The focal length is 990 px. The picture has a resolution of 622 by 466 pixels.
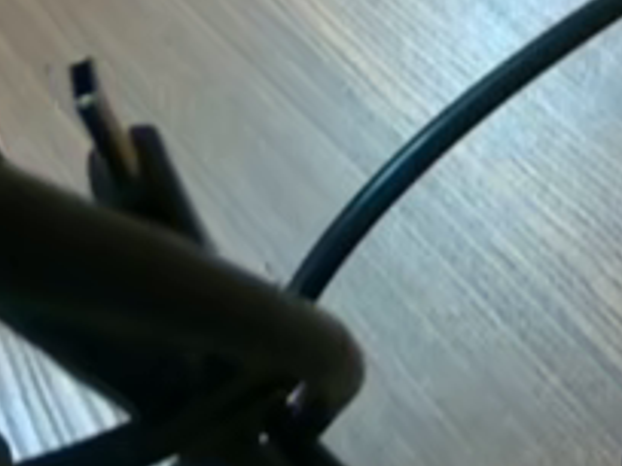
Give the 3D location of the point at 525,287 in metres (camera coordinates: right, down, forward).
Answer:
(0.062, 0.015, 0.287)

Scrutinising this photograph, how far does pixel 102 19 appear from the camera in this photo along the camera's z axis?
15.96 inches

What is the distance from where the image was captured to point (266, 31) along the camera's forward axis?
36.2 cm

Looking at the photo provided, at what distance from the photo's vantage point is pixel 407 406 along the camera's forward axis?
0.961 ft

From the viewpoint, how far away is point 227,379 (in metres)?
0.090

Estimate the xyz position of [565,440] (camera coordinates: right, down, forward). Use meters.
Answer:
(0.068, 0.054, 0.269)

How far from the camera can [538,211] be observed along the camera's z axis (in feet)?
0.954

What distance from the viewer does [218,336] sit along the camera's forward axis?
0.079 m

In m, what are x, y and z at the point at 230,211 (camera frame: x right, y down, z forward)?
(-0.028, -0.008, 0.344)

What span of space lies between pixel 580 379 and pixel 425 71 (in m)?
0.112

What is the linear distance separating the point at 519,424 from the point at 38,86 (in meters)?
0.246

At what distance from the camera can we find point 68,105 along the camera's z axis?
399mm

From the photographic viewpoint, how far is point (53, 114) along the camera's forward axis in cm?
40.2

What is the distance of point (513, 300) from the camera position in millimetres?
287

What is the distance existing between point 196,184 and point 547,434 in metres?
0.151
